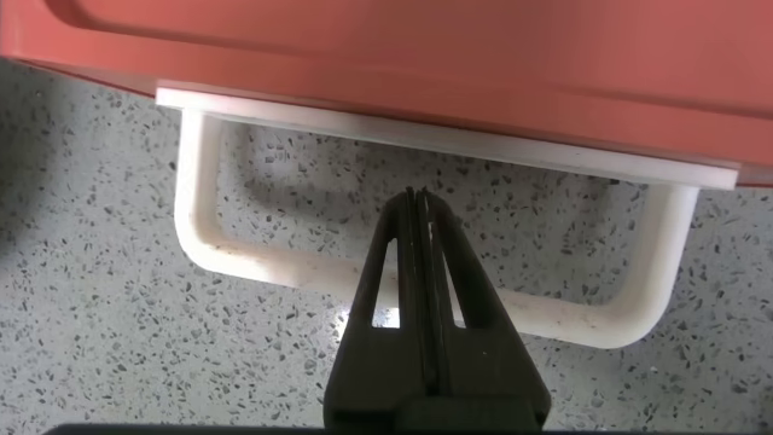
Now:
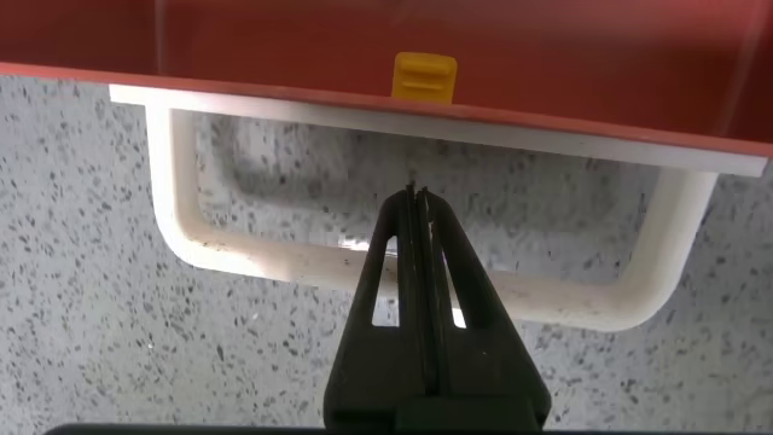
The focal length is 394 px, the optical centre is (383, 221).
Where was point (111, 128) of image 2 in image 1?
[136, 303]
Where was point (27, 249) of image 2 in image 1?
[41, 401]
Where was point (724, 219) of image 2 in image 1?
[667, 415]
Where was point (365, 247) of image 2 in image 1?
hidden
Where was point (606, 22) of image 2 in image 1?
[554, 255]
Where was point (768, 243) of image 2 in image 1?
out of view
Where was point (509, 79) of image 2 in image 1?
hidden
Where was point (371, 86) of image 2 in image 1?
hidden
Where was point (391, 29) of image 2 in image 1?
hidden
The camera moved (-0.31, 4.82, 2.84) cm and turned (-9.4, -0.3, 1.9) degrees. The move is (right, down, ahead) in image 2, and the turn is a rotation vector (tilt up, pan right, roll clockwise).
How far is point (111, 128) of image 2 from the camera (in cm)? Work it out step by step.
In image 1: (136, 303)
Lens distortion: small
With the camera's turn undone = (136, 303) rotated by (9.4, 0.3, -1.9) degrees = (146, 245)
Disparity in y = 245 - 128 = 117 px
Pixels from centre = 245 - 221 = 24 px
Depth = (focal length · move down - pixels from centre · move ahead) / disparity = (394 · 4.82 - 24 · 2.84) / 117 = (1899.08 - 68.16) / 117 = 1830.92 / 117 = 15.6 cm
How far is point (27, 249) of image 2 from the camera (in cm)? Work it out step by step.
In image 1: (41, 401)
Lens distortion: small
With the camera's turn undone = (41, 401) rotated by (9.4, 0.3, -1.9) degrees = (70, 337)
Disparity in y = 337 - 249 = 88 px
Pixels from centre = 337 - 221 = 116 px
Depth = (focal length · move down - pixels from centre · move ahead) / disparity = (394 · 4.82 - 116 · 2.84) / 88 = (1899.08 - 329.44) / 88 = 1569.64 / 88 = 17.8 cm
